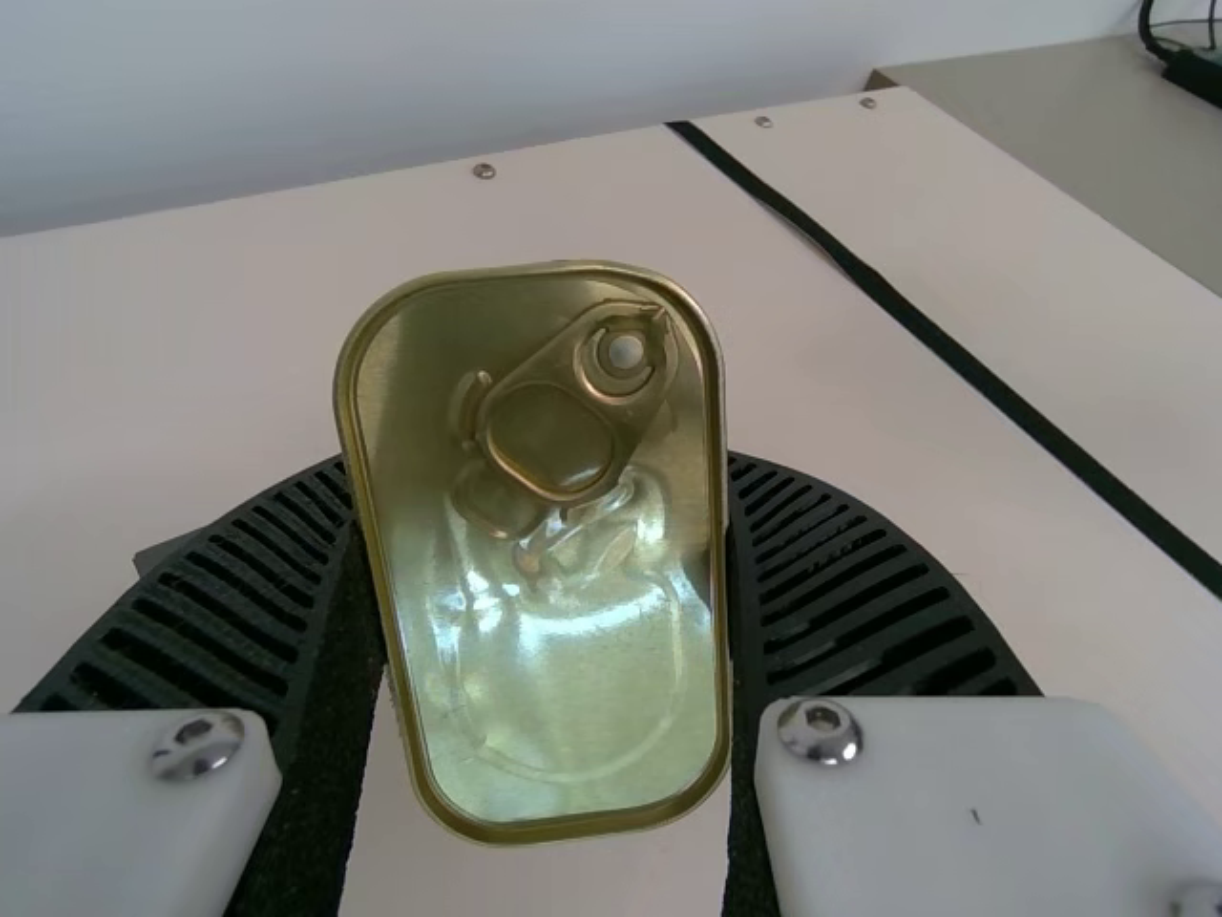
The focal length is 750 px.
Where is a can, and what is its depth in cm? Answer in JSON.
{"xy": [527, 411], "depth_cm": 10.6}
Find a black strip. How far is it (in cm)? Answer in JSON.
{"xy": [1148, 520], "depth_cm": 39.8}
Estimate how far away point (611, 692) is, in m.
0.113
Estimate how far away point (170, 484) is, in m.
0.290
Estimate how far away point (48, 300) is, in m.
0.333
